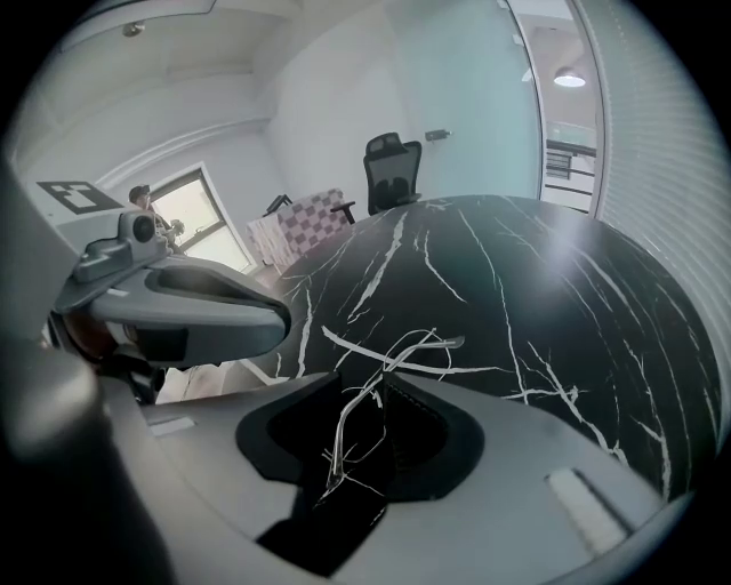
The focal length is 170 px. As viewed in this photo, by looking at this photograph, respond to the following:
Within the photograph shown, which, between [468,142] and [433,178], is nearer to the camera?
[468,142]

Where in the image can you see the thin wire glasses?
(411, 347)

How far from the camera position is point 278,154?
6.674 ft

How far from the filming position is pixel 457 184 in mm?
1261

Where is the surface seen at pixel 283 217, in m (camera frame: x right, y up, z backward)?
(-0.569, 0.482, -1.070)

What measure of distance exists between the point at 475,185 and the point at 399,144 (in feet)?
2.381

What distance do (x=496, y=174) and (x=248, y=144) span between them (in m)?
3.166

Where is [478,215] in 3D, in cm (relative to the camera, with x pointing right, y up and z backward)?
(25.4, 16.3, -33.1)

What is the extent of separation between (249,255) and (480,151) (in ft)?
10.469

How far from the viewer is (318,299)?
0.796ft

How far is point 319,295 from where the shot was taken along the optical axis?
0.821ft

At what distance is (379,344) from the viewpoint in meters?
0.159

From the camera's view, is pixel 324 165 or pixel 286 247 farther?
pixel 324 165

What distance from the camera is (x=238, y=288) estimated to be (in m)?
0.089

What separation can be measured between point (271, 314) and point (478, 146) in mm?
1707

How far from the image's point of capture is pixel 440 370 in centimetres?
12.3

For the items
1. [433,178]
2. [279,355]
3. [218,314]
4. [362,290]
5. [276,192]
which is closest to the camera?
[218,314]

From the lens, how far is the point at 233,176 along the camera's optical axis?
185.8 centimetres
